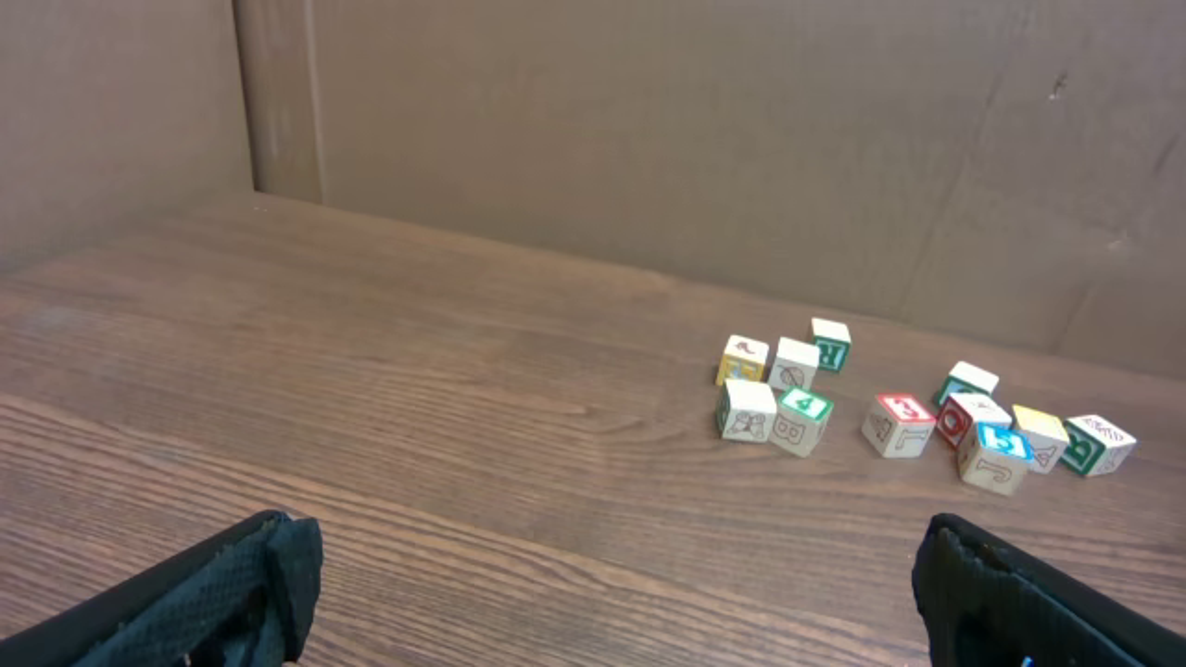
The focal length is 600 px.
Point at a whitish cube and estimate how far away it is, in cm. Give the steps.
Pixel: (994, 456)
Edges: (983, 488), (1003, 428)
Size in the image = sqrt((1003 - 983)**2 + (488 - 428)**2) = 63 px
Real size ~ 4.1 cm
Depth = focal length * real size / size in the image = 600 * 4.1 / 63 = 39.0 cm
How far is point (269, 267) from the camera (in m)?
0.53
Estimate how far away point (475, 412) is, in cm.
39.3
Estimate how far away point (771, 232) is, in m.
0.60
